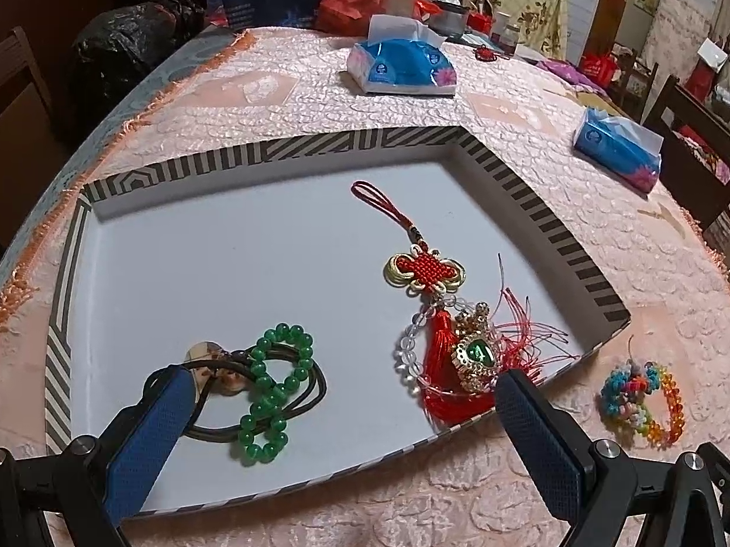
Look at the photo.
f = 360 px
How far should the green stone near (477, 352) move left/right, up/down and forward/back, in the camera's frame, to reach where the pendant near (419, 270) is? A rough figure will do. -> 2 centimeters left; 4 centimeters up; 5 centimeters forward
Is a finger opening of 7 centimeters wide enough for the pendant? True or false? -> true
